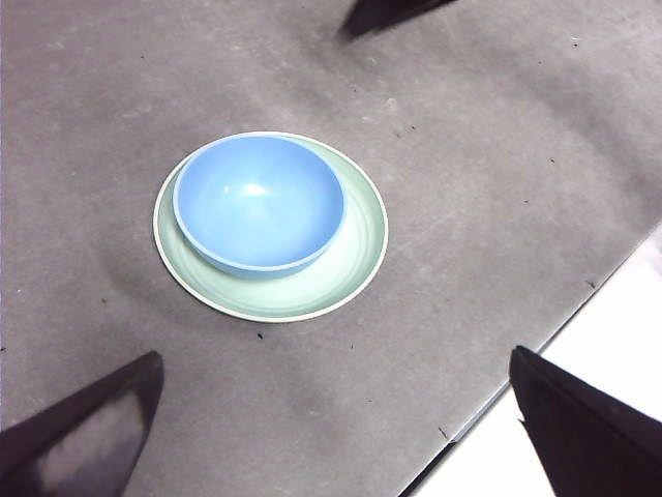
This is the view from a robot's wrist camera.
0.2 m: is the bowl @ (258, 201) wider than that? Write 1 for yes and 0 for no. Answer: 0
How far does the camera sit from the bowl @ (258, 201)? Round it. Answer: 43 cm from the camera.
